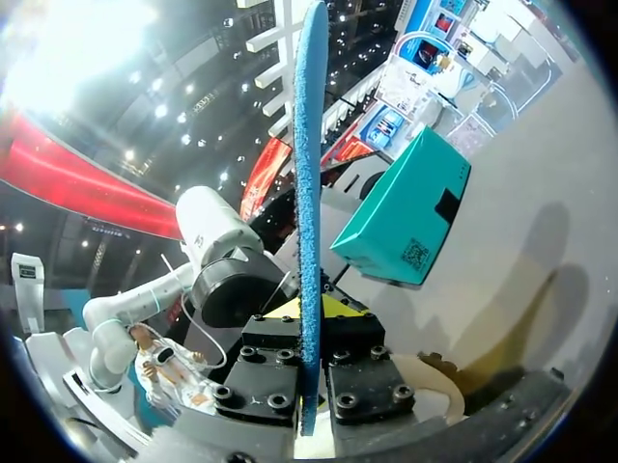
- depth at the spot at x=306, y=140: 65 mm
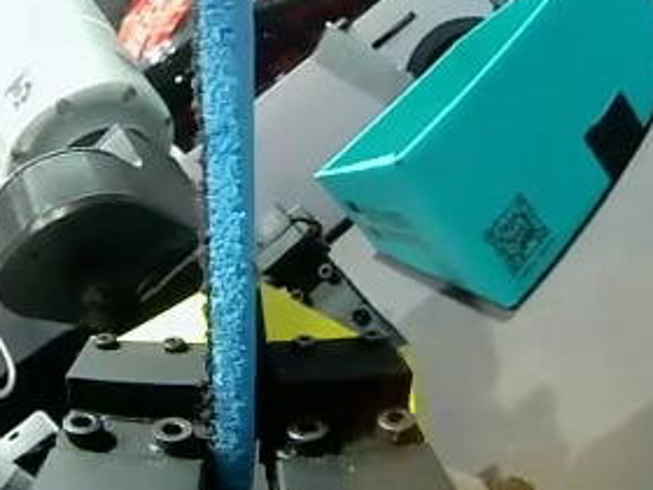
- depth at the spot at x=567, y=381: 240 mm
